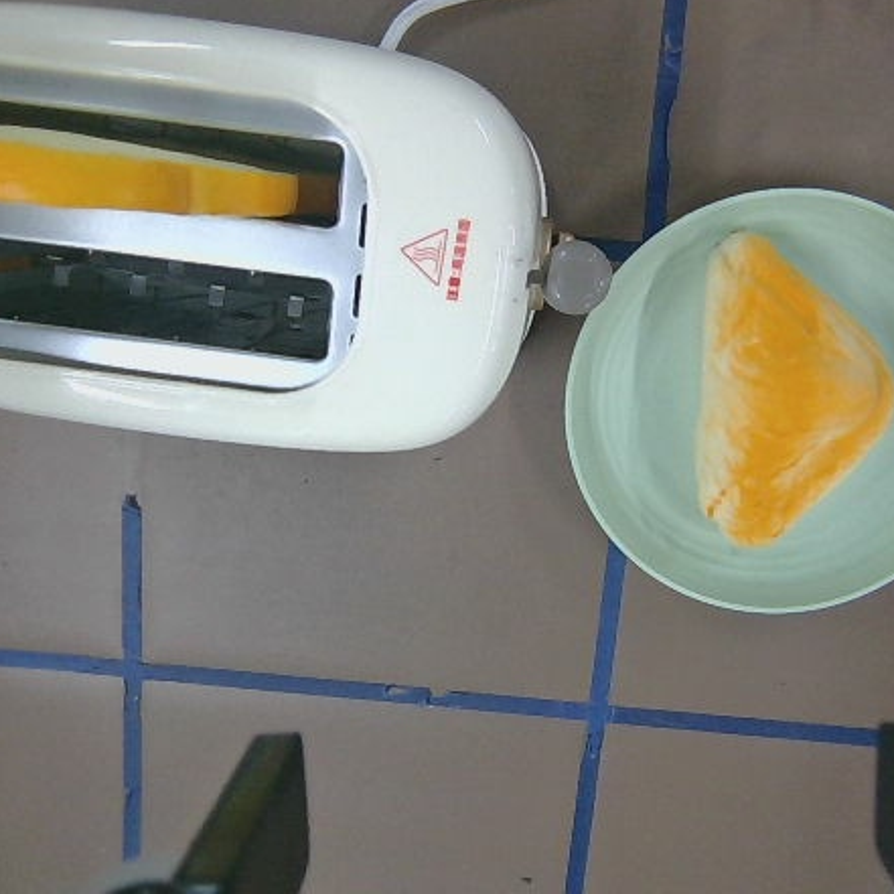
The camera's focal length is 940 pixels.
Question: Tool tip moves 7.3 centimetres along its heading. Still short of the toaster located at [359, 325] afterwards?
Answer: Yes.

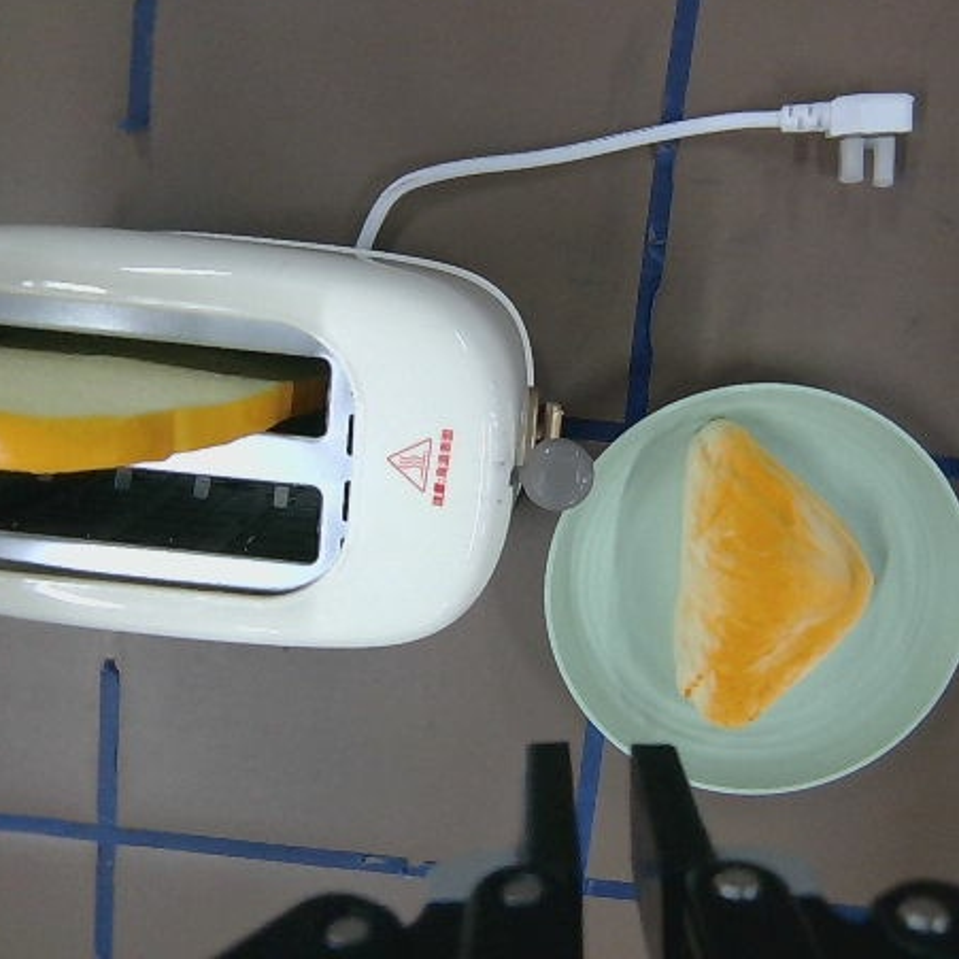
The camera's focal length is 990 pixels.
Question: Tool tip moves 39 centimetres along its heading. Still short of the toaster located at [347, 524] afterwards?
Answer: No.

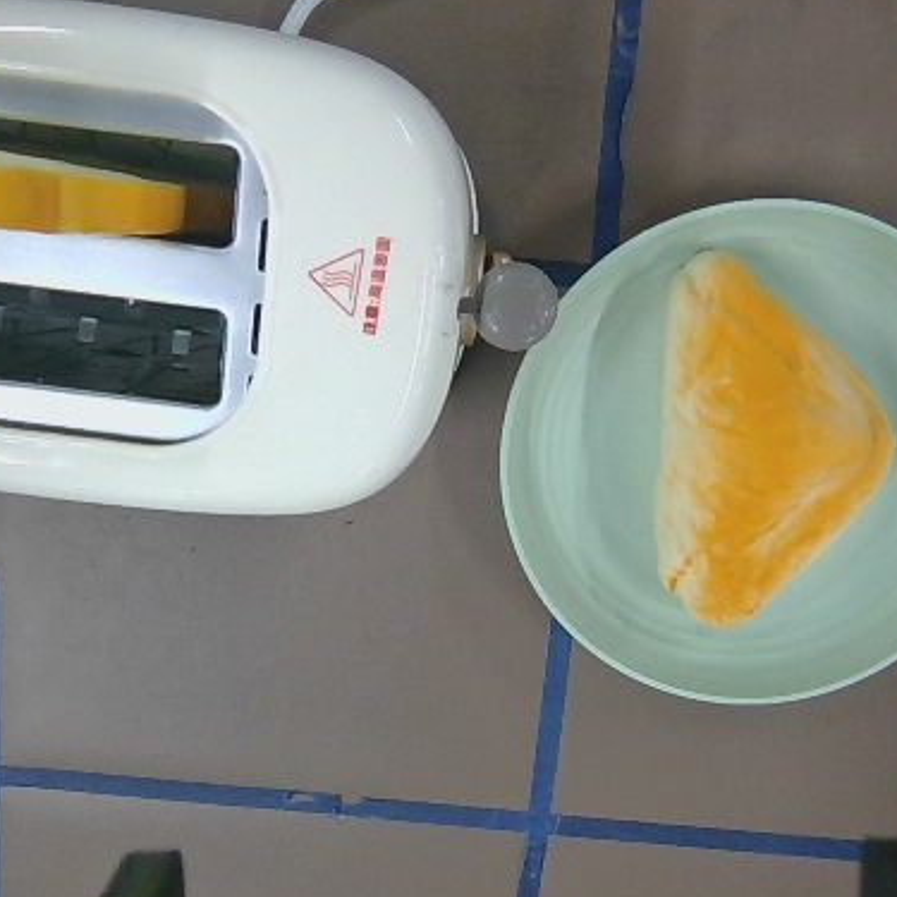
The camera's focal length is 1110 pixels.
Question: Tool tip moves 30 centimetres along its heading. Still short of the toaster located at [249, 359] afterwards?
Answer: No.

